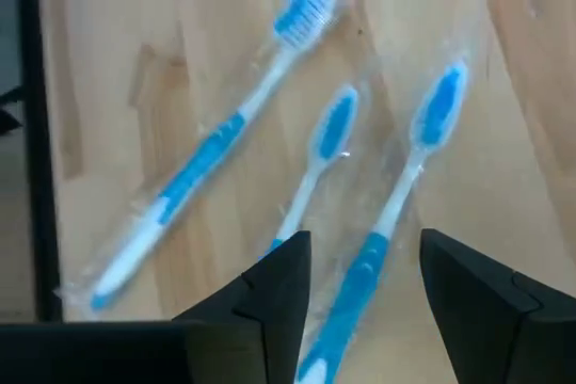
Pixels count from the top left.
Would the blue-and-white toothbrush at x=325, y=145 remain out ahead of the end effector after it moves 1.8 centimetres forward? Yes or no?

Yes.

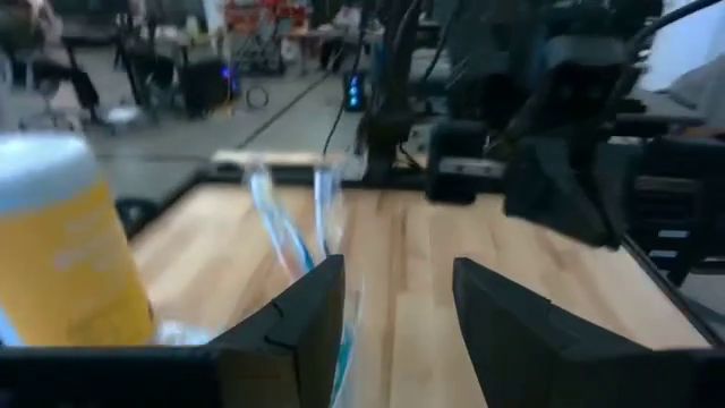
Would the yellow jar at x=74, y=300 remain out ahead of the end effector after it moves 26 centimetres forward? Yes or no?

No.

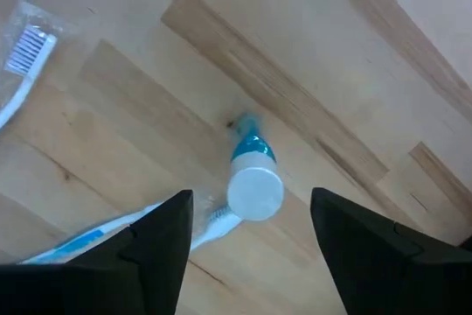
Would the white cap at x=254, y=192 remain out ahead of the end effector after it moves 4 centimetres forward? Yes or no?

No.

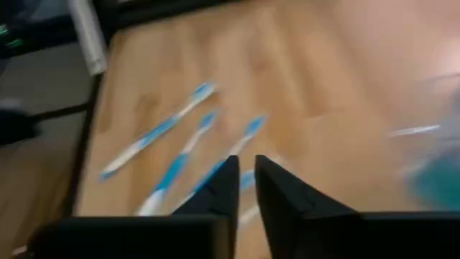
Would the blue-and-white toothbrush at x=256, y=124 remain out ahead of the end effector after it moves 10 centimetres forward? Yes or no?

Yes.

